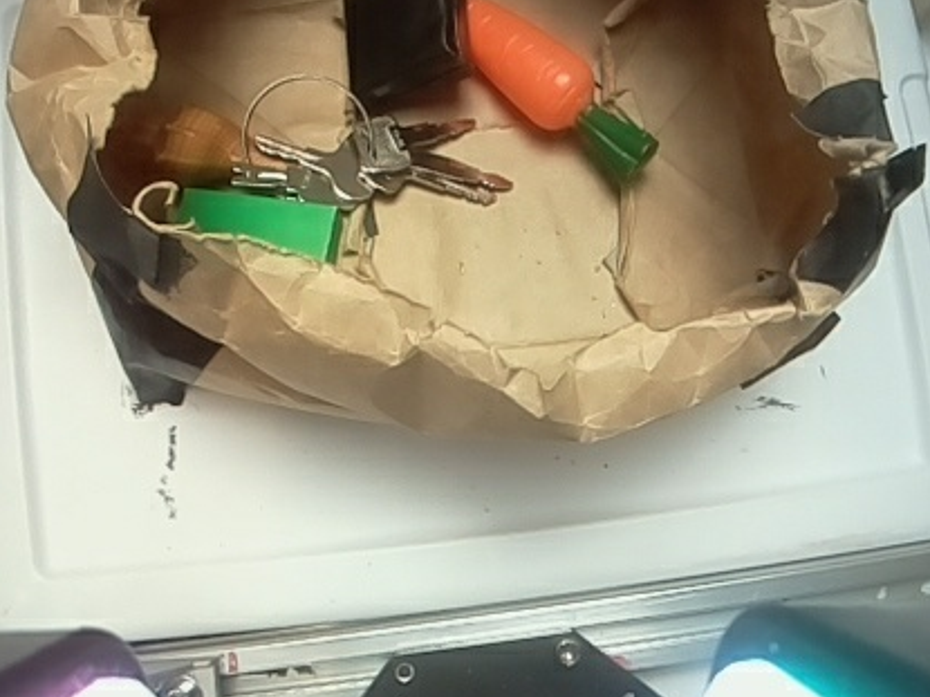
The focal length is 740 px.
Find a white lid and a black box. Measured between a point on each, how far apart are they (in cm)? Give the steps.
White lid: at (469, 494), depth ≈ 28.7 cm
Black box: at (408, 21), depth ≈ 27.5 cm
Gap across the image ≈ 18.1 cm
Depth gap = 28.7 − 27.5 = 1.2 cm
Straight-line distance = √(gap across the image² + depth gap²) = √(18.1² + 1.2²) = 18.1 cm
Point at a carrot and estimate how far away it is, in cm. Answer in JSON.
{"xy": [529, 59], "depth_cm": 27.9}
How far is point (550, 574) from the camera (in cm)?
28.3
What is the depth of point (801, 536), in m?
0.28
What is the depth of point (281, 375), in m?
0.20
